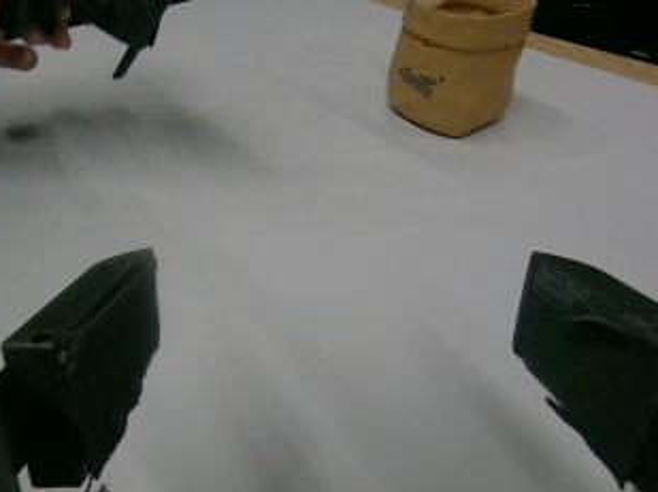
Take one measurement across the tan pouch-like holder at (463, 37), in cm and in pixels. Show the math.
Actual size ≈ 7.5 cm
Opposite edges: (398, 43), (513, 74)
Apparent size = sqrt((513 - 398)^2 + (74 - 43)^2) = 119 px
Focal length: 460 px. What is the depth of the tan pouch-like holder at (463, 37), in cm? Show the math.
Distance = focal length * actual size / apparent size = 460 * 7.5 / 119 = 29.0 cm
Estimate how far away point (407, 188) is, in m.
0.275
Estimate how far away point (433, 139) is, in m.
0.313
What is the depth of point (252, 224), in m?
0.257
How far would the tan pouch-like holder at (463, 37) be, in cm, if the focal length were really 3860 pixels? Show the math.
Distance = focal length * actual size / apparent size = 3860 * 7.5 / 119 = 243.3 cm
